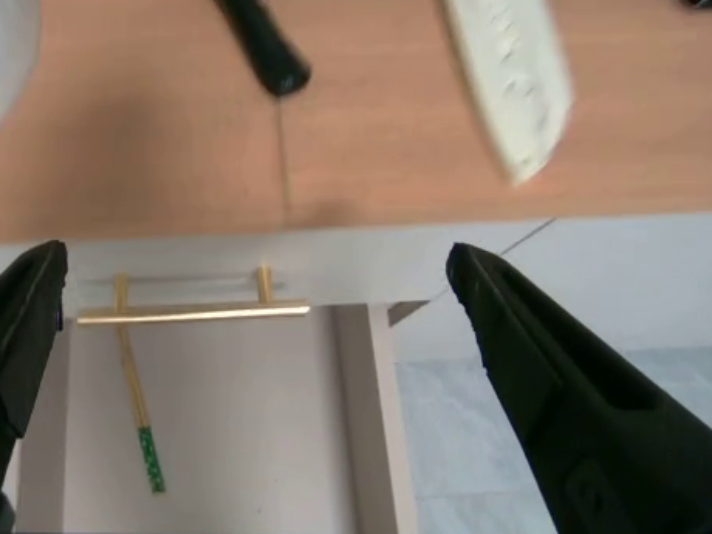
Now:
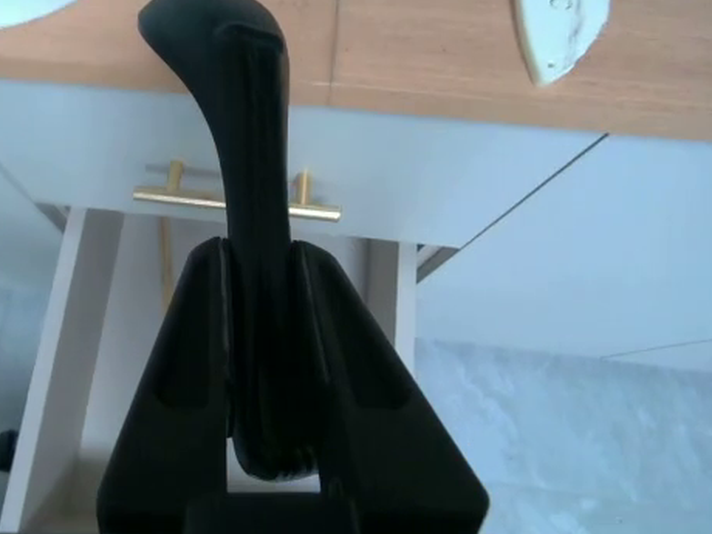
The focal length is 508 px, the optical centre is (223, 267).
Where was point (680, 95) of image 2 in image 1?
[660, 175]
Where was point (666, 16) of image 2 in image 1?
[625, 85]
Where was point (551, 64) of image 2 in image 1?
[525, 159]
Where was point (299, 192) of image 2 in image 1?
[261, 287]
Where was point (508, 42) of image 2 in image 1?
[472, 136]
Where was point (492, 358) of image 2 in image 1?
[467, 367]
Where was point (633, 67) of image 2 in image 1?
[607, 148]
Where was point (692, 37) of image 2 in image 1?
[657, 107]
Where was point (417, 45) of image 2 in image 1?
[375, 153]
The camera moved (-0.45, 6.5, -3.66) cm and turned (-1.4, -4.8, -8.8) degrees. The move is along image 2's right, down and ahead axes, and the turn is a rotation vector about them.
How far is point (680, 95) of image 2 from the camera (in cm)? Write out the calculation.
In image 1: (660, 175)
Lens distortion: small
With the camera's turn undone = (660, 175) rotated by (1.4, 4.8, 8.8) degrees = (753, 231)
Disparity in y = 231 - 95 = 136 px
Pixels from centre = 231 - 267 = -36 px
Depth = (focal length * move down - pixels from centre * move ahead) / disparity = (508 * 6.5 - (-36) * (-3.66)) / 136 = (3302 - 131.76) / 136 = 3170.24 / 136 = 23.3 cm
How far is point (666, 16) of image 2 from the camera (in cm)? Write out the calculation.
In image 1: (625, 85)
Lens distortion: small
With the camera's turn undone = (625, 85) rotated by (1.4, 4.8, 8.8) degrees = (730, 129)
Disparity in y = 129 - 16 = 113 px
Pixels from centre = 129 - 267 = -138 px
Depth = (focal length * move down - pixels from centre * move ahead) / disparity = (508 * 6.5 - (-138) * (-3.66)) / 113 = (3302 - 505.08) / 113 = 2796.92 / 113 = 24.8 cm
